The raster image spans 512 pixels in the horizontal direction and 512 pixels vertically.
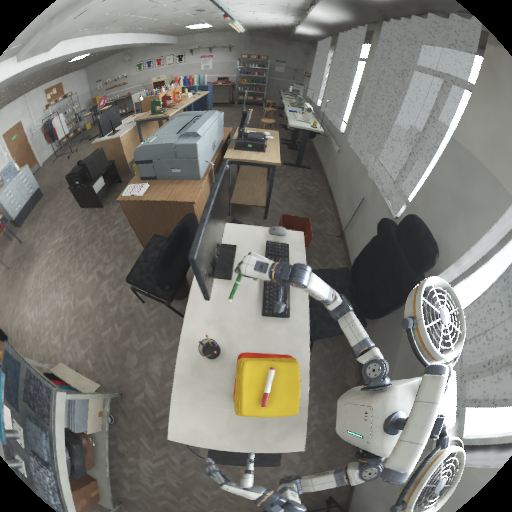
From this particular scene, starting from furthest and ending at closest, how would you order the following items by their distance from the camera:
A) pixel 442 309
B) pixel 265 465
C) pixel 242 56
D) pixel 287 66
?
pixel 287 66 > pixel 242 56 > pixel 265 465 > pixel 442 309

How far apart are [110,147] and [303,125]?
3.095 m

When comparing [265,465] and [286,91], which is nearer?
[265,465]

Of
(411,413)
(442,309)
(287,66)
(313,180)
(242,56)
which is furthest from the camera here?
(287,66)

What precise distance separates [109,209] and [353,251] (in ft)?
10.570

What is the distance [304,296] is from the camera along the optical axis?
965 mm

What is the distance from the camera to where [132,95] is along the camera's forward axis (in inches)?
170.27

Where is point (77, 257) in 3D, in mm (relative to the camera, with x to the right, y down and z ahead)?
(-2240, 19, 1732)

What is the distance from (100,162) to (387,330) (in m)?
3.779

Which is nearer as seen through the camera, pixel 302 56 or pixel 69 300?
pixel 69 300

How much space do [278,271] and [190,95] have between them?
175.68 inches

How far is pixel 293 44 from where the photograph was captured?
3.448m

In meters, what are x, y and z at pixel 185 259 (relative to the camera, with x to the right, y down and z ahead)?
(-0.420, 0.021, 1.115)

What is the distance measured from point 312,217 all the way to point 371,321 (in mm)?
1448

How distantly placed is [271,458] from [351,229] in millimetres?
2205

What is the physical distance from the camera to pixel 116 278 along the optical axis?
1672 millimetres

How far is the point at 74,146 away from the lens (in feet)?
12.393

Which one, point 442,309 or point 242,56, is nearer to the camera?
point 442,309

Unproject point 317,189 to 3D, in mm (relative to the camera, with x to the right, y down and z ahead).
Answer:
(929, -1004, 2740)

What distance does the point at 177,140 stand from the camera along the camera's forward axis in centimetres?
118.6

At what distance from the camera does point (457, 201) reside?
0.640 metres

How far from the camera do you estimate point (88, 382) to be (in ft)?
2.829

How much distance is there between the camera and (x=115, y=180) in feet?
7.874
